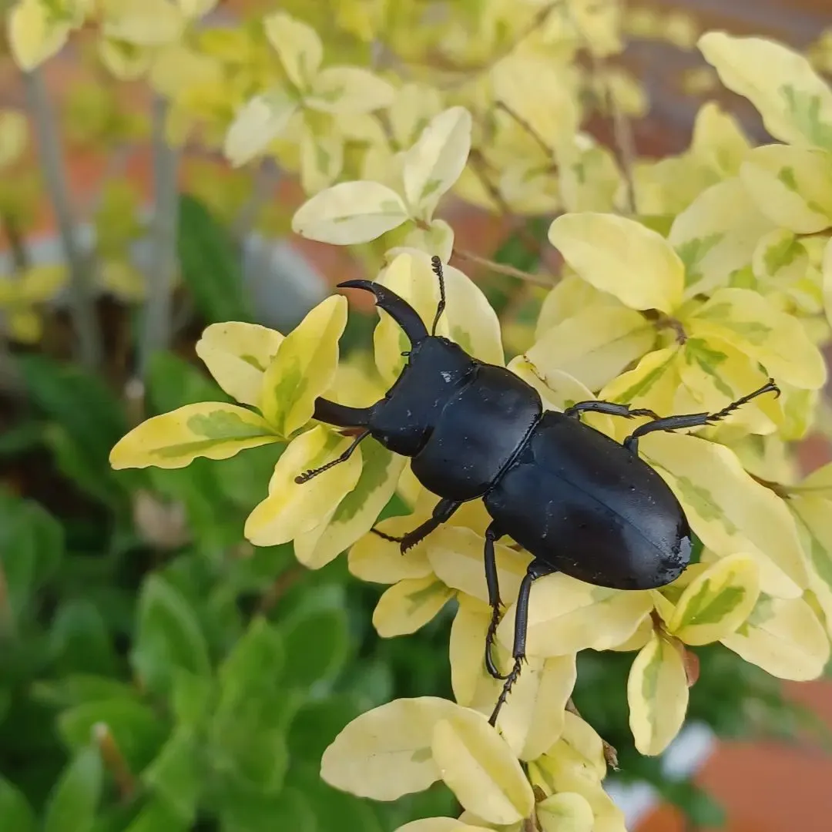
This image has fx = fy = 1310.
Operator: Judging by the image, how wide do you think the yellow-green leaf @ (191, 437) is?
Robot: about 0.3in
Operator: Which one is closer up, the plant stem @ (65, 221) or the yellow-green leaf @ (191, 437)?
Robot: the yellow-green leaf
